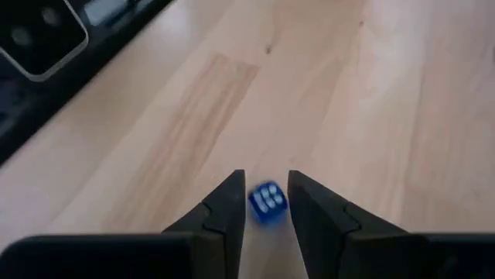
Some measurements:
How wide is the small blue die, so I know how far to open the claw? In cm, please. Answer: The small blue die: about 1.5 centimeters.
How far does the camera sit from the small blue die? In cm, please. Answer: 10.3 centimeters.
